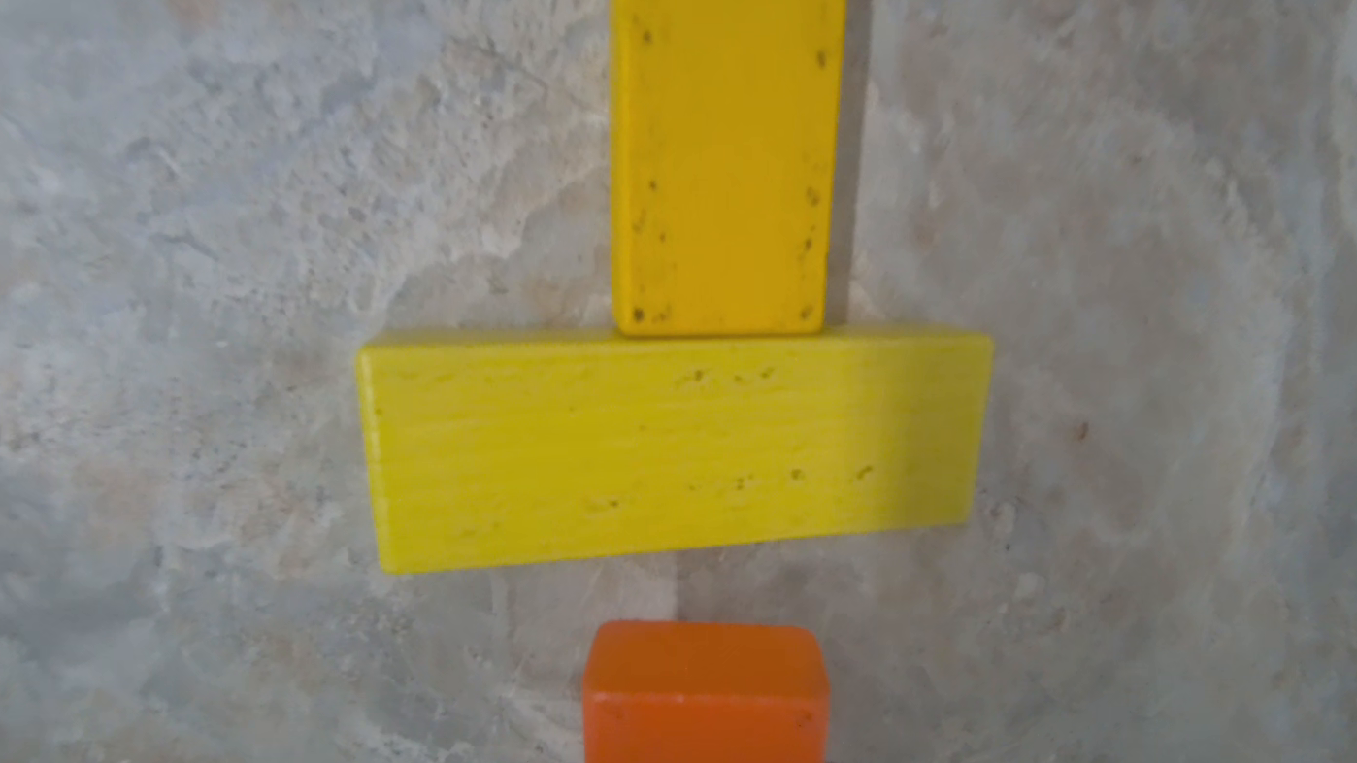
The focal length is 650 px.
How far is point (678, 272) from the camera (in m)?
0.09
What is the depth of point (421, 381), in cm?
8.4
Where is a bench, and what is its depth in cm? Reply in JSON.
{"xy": [92, 309], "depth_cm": 8.6}
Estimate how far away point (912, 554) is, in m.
0.13
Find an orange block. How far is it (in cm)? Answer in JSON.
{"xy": [703, 693], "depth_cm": 7.7}
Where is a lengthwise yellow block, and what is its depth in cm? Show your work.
Position in the image: (731, 66)
Edge pixels: (609, 70), (842, 70)
Size in pixels = 842 − 609 = 233 px
Real size ≈ 3.1 cm
Distance = focal length × real size / size in pixels = 650 × 3.1 / 233 = 8.6 cm
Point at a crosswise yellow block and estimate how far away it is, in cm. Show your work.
Position in the image: (675, 450)
Edge pixels: (367, 456), (986, 404)
Size in pixels = √((986 − 367)² + (456 − 404)²) = 621 px
Real size ≈ 9.1 cm
Distance = focal length × real size / size in pixels = 650 × 9.1 / 621 = 9.5 cm
